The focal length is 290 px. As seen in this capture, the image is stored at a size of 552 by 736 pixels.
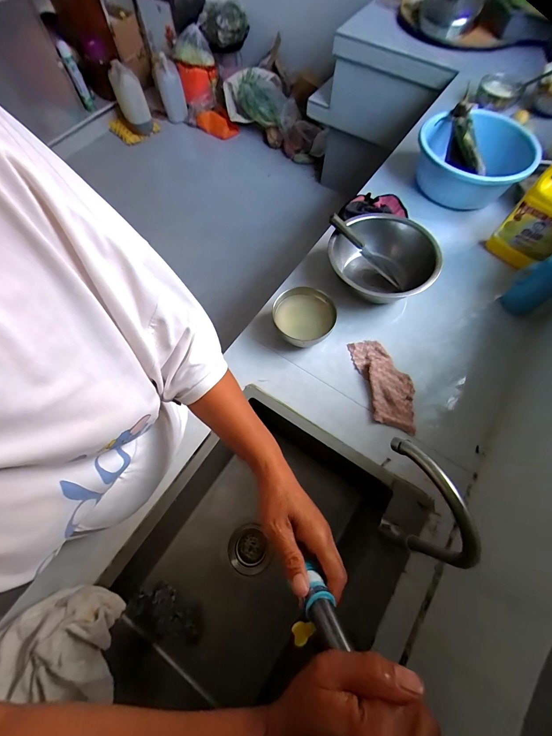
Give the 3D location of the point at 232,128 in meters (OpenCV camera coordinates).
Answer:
(-0.303, -1.655, 2.068)

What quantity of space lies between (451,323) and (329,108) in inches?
59.33

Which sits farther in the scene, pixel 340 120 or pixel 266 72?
pixel 266 72

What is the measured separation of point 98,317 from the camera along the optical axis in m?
0.251

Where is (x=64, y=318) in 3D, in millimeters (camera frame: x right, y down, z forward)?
(-162, -37, 223)

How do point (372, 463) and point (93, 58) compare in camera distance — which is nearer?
point (372, 463)

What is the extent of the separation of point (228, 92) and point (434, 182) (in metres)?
1.937

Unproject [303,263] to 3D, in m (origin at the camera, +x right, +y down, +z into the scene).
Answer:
(0.073, -0.281, 0.798)

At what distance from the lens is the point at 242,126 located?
80.44 inches

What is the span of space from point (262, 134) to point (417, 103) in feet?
3.765

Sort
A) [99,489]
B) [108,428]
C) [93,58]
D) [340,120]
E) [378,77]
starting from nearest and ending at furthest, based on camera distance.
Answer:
[108,428] < [99,489] < [378,77] < [340,120] < [93,58]

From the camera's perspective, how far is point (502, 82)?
1.002 metres

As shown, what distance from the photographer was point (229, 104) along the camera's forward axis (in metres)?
2.018

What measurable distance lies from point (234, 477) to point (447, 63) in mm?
1781

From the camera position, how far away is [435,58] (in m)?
1.163

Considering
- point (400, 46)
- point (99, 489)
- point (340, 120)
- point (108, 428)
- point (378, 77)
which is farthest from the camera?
point (340, 120)

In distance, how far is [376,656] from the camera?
20.3 cm

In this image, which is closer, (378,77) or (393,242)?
(393,242)

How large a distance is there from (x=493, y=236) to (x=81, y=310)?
0.970m

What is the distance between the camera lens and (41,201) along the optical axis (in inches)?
7.66

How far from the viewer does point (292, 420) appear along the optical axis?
25.03 inches

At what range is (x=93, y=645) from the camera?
18.63 inches

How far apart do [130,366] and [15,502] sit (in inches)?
5.53
